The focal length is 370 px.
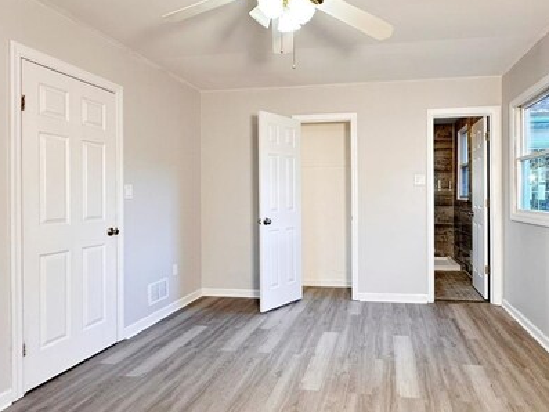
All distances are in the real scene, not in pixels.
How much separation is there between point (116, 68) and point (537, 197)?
11.9ft

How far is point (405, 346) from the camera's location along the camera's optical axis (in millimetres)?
2727

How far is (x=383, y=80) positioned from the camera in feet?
12.3

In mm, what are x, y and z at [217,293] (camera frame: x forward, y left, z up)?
(4442, 613, -1004)

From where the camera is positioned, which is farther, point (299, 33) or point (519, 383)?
point (299, 33)

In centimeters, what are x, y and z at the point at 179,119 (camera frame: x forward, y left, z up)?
(405, 96, 91)

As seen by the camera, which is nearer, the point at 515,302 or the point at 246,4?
the point at 246,4

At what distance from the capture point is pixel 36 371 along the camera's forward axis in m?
2.54

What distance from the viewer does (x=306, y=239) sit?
4846 mm

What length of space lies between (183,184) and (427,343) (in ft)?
9.38

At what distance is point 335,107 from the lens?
3.99 metres

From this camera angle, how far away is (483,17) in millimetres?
2296

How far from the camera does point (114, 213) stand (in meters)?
3.15

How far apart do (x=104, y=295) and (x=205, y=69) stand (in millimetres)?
2167

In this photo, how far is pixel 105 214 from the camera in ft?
10.0

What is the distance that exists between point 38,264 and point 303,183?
9.86 feet

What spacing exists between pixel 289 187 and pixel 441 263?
3.17 m

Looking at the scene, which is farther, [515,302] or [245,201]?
[245,201]

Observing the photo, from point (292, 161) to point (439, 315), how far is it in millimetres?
2157

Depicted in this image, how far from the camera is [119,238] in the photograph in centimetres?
320

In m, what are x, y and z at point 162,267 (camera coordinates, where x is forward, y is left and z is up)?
(3.79, 1.04, -0.58)

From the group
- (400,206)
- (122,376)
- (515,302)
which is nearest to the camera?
(122,376)

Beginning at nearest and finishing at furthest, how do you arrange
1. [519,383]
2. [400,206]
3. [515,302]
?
[519,383] < [515,302] < [400,206]
